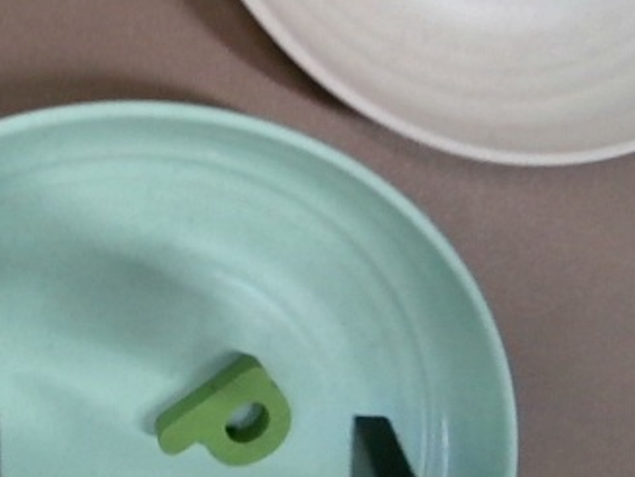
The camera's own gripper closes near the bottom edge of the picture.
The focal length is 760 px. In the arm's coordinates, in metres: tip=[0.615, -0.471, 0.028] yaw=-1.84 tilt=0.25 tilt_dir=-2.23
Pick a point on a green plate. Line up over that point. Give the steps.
Green plate: at (57, 267)
Going straight down, the gripper lands at: (154, 401)
Offset right in the picture ~ -0.022 m
Offset up in the picture ~ 0.039 m
Picture right, in the arm's axes = (cos(yaw), sin(yaw)) = (cos(-1.84), sin(-1.84)) = (-0.266, -0.964)
Picture up, in the arm's axes = (-sin(yaw), cos(yaw)) = (0.964, -0.266)
Move = offset right * picture right + offset up * picture up = -0.022 * (-0.266, -0.964) + 0.039 * (0.964, -0.266) = (0.043, 0.011) m
New position = tip + move = (0.615, -0.471) + (0.043, 0.011) = (0.658, -0.460) m
Distance to move = sqrt(0.043**2 + 0.011**2) = 0.044 m
Lined up before the move (within 0.02 m)? 0.044 >= 0.02, so no
